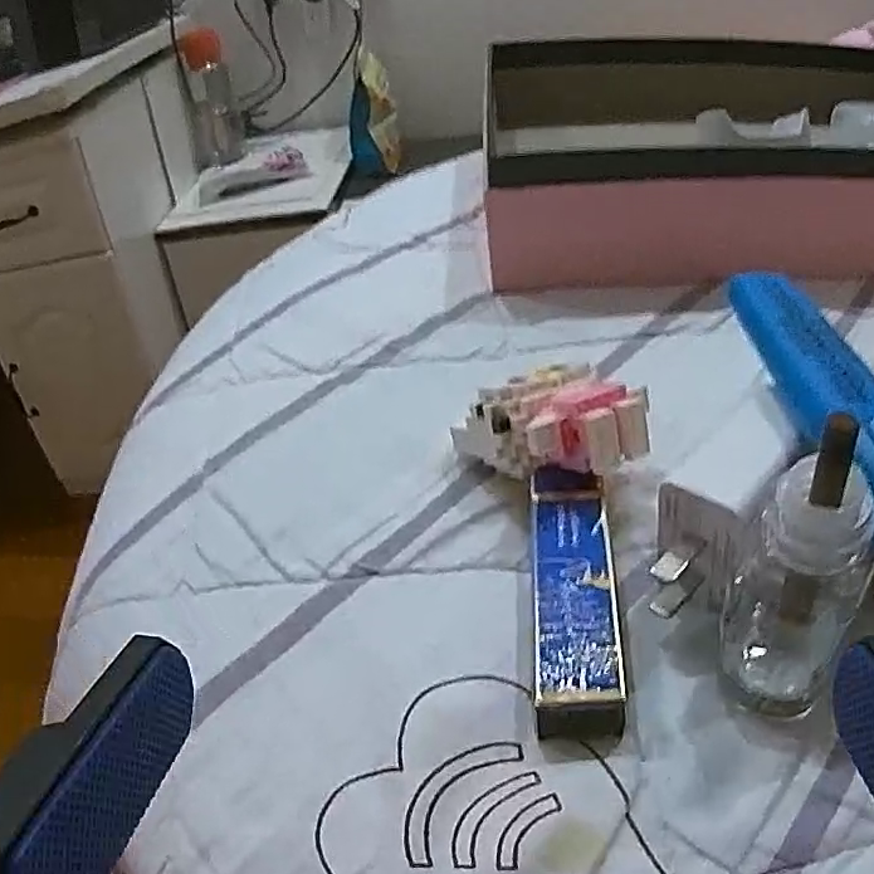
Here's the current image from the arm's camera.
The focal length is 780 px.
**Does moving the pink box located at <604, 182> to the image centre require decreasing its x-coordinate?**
Yes

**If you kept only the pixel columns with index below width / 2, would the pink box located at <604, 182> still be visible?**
No

